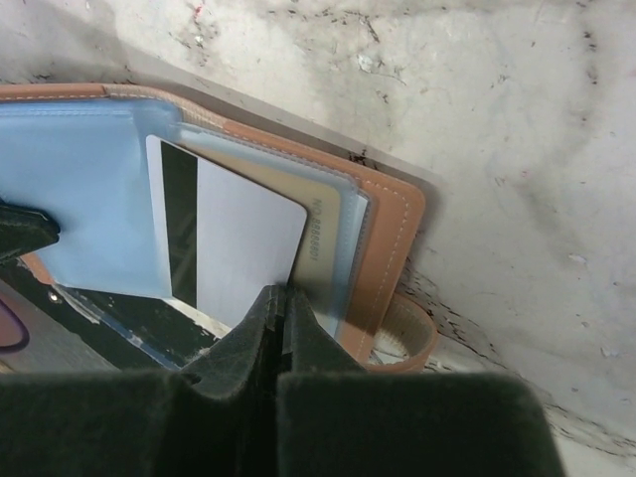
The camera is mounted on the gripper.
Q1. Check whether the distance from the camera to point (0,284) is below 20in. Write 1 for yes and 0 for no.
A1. 1

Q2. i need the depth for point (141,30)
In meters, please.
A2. 0.131m or so.

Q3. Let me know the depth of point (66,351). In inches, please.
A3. Close to 14.9in.

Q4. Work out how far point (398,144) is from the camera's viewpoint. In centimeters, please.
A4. Depth: 10.8cm.

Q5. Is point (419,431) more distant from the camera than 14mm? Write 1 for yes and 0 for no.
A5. 1

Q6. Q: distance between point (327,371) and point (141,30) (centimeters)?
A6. It's about 11.8cm.

